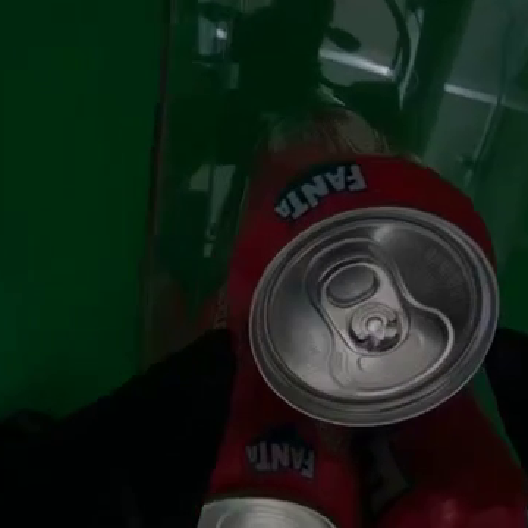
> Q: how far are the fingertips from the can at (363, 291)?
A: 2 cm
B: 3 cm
A
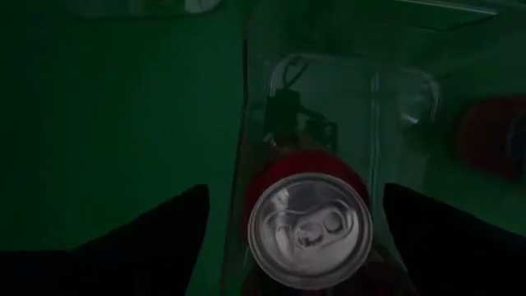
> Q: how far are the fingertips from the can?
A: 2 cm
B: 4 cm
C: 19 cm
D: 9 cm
A
